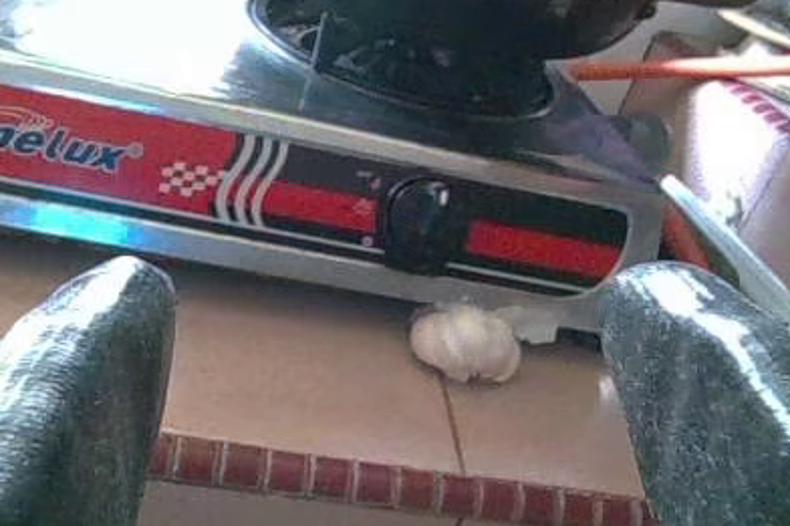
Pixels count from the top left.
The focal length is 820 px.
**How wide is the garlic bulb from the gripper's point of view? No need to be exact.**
Maybe 5 centimeters.

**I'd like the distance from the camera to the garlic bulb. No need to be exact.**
40 centimeters from the camera.

